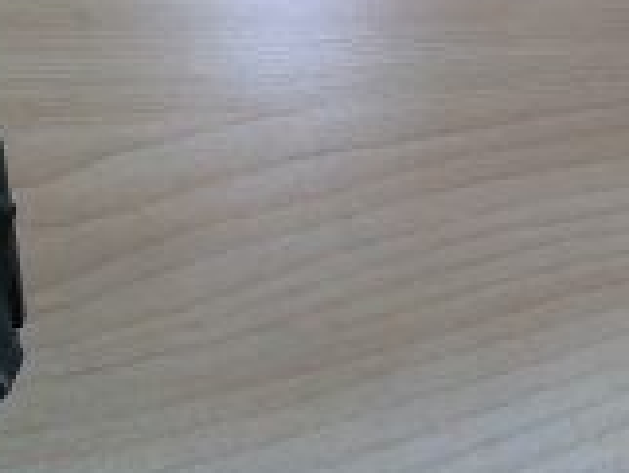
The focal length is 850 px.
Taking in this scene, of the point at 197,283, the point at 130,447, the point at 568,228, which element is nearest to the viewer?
the point at 130,447

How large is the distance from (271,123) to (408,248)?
0.04 m

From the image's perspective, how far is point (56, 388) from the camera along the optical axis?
13.3cm

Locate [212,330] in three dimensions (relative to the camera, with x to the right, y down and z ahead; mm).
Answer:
(-17, 15, 143)

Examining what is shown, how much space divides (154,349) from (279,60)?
81 millimetres

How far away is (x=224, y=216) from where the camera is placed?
0.16m

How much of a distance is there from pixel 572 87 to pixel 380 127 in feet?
0.17

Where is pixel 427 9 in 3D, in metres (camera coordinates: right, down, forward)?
(0.029, -0.059, 0.215)

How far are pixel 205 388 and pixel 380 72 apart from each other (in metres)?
0.09

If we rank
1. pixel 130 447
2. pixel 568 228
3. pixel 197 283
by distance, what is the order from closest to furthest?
1. pixel 130 447
2. pixel 197 283
3. pixel 568 228

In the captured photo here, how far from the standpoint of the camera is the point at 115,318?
0.14 m

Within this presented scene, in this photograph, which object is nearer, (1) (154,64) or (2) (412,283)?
(2) (412,283)

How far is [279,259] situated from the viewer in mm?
155

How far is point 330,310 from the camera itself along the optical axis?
0.15 meters

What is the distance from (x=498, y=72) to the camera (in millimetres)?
201

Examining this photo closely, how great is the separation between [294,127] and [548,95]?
0.06 metres

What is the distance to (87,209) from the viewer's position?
0.513 ft

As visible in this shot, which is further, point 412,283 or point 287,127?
point 287,127

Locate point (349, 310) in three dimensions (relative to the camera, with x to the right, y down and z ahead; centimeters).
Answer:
(0.6, 1.3, 15.0)

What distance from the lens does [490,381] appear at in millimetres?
144

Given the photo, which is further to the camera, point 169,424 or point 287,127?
point 287,127

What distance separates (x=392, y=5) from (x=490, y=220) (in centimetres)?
7.3

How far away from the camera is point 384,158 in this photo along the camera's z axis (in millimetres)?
176
